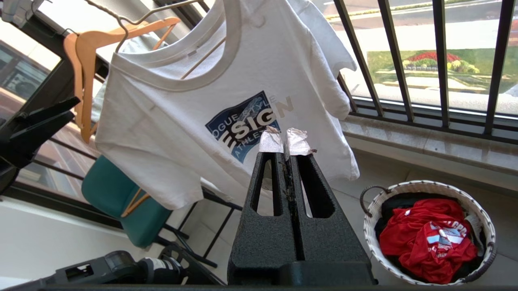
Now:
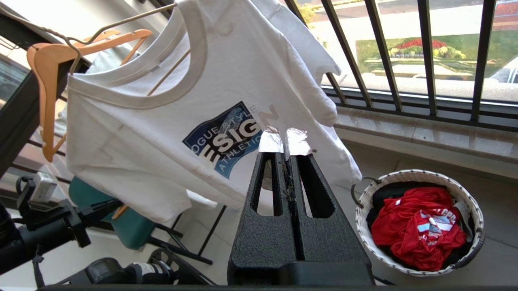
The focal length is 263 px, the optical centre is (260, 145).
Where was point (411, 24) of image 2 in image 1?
[425, 36]
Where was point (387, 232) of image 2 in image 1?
[395, 242]
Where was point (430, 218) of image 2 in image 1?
[440, 230]
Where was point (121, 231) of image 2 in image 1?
[130, 229]
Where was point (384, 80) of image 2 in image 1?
[396, 90]
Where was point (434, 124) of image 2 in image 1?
[446, 136]
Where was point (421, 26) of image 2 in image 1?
[436, 37]
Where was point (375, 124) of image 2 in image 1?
[386, 134]
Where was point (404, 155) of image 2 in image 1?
[415, 166]
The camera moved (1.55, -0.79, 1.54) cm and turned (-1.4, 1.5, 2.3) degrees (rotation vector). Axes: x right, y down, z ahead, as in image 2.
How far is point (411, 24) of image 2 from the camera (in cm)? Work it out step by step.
Match in image 1: (425, 36)
Lens distortion: small
Without the rotation = (425, 36) rotated by (1.4, -1.5, -2.3) degrees = (413, 24)
Parallax in x = 413 - 411 = 2 px, too small to triangulate
Depth ≈ 83.4 cm
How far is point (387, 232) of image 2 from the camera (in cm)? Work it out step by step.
Match in image 1: (395, 242)
Lens distortion: small
Without the rotation = (395, 242) rotated by (1.4, -1.5, -2.3) degrees = (389, 228)
Parallax in y = 228 - 232 = -4 px, too small to triangulate
Depth ≈ 92.2 cm
